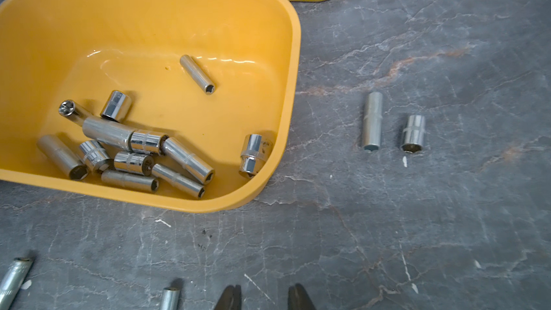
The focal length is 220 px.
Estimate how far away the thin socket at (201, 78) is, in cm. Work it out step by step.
True span ~ 4.7 cm
Edge pixels: (181, 56), (213, 91)
Apparent span = sqrt((213 - 181)**2 + (91 - 56)**2) = 47 px
Distance from the camera = focal length * true span / apparent span = 220 * 4.7 / 47 = 22.0 cm
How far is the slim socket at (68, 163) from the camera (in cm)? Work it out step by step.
True span ~ 5.0 cm
Edge pixels: (42, 136), (83, 178)
Apparent span = sqrt((83 - 42)**2 + (178 - 136)**2) = 59 px
Distance from the camera = focal length * true span / apparent span = 220 * 5.0 / 59 = 18.6 cm
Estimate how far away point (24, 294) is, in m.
0.17
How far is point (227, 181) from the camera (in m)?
0.18
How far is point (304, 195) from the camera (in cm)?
18.1
